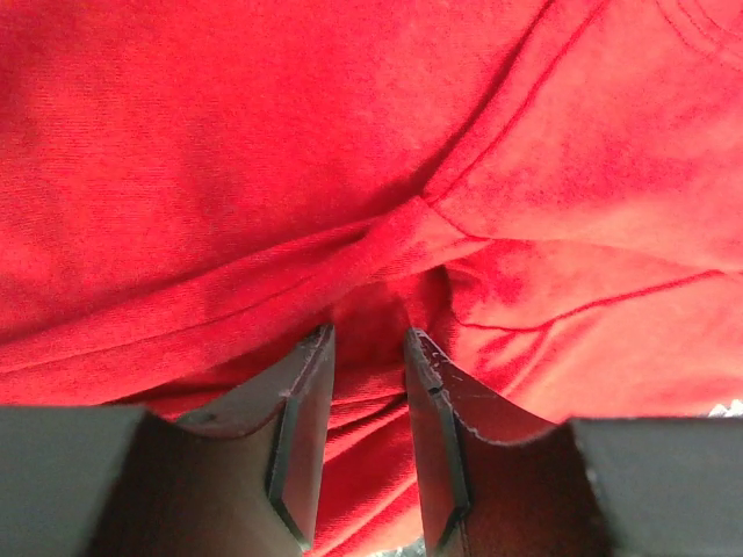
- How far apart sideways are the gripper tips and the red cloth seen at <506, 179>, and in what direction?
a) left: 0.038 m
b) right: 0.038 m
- b)
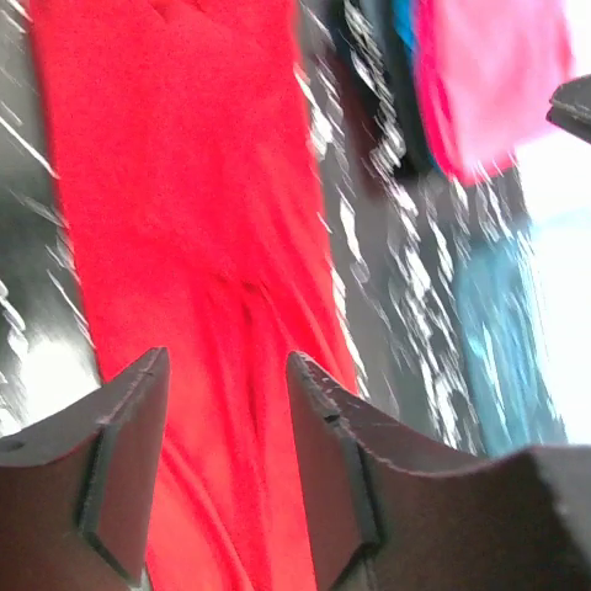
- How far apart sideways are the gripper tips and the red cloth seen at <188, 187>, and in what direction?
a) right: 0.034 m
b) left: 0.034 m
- b)
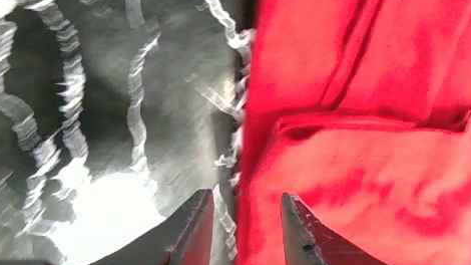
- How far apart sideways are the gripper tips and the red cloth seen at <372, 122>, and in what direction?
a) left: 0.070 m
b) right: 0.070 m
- b)
